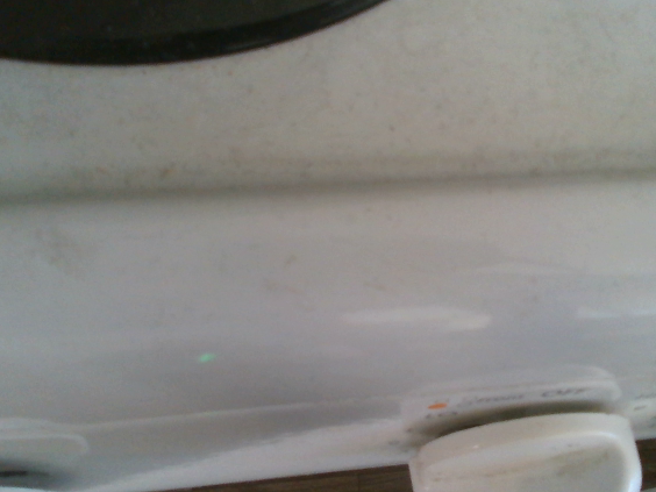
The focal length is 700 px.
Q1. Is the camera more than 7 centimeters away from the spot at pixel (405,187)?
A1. yes

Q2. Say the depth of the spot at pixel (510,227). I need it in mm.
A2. 104 millimeters

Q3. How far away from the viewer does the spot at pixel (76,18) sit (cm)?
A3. 10.2 centimeters

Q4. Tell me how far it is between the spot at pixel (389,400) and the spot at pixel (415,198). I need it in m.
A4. 0.045 meters

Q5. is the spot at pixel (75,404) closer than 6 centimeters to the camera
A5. no

